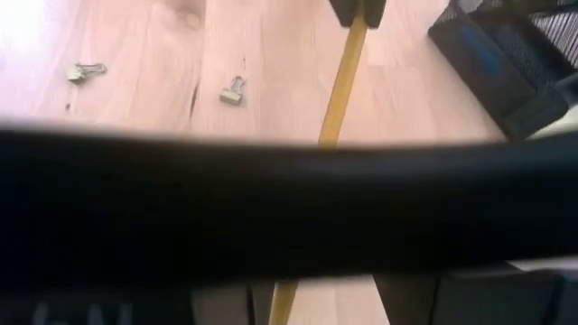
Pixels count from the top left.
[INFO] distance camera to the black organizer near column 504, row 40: 262 mm
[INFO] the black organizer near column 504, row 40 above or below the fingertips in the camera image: above
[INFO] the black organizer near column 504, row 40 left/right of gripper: right
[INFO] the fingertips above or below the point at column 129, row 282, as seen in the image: above
